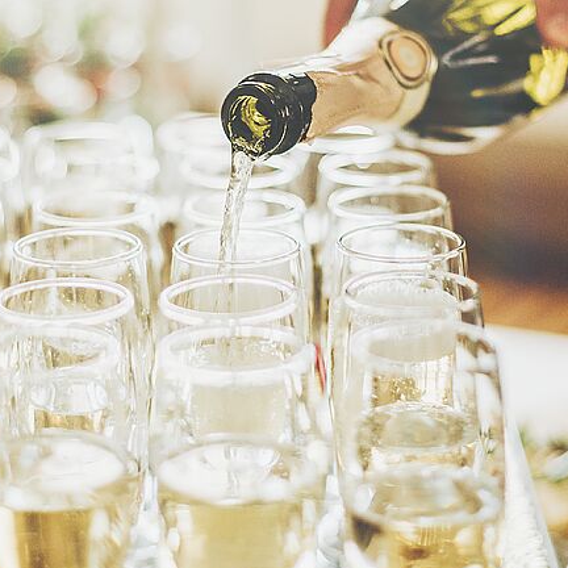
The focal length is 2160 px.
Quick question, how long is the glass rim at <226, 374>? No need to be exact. 0.05 metres
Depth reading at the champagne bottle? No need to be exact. 0.95 metres
